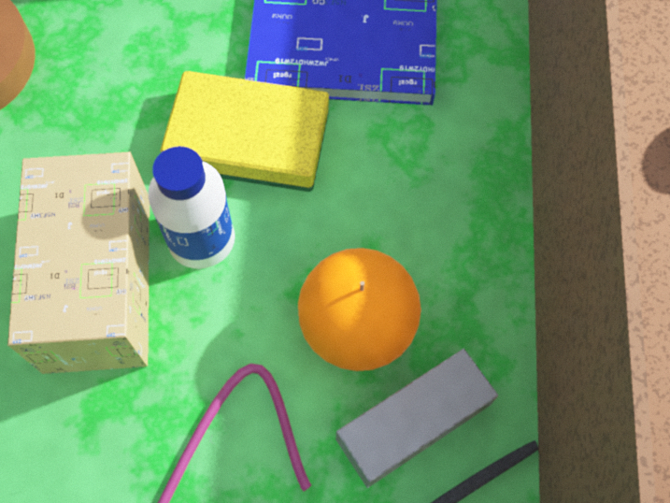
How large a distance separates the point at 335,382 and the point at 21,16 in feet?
1.20

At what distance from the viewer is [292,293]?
0.56 meters

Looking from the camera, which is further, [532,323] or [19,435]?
[532,323]

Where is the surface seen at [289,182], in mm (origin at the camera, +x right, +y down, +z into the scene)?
(-33, -49, 581)

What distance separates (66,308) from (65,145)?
16.9 centimetres

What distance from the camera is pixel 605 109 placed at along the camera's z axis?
43.3cm

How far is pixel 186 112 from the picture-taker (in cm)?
58.5

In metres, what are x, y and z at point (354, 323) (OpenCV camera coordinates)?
(0.012, 0.043, 0.481)

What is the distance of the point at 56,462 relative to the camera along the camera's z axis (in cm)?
51.2

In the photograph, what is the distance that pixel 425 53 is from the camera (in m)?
0.62

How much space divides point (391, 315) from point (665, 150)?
267mm

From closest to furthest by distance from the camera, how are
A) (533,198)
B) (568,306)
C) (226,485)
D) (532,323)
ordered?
(568,306)
(226,485)
(532,323)
(533,198)

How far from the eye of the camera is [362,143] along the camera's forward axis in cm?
60.7

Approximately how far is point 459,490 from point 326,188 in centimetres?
22.8

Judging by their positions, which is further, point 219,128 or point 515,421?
point 219,128

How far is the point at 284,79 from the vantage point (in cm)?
61.0

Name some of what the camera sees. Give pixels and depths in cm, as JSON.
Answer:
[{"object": "sponge", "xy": [250, 129], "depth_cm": 58.0}, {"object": "bottle", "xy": [191, 208], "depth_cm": 49.5}, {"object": "box", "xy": [81, 265], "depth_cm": 49.4}]

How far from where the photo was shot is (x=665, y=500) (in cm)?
50.6
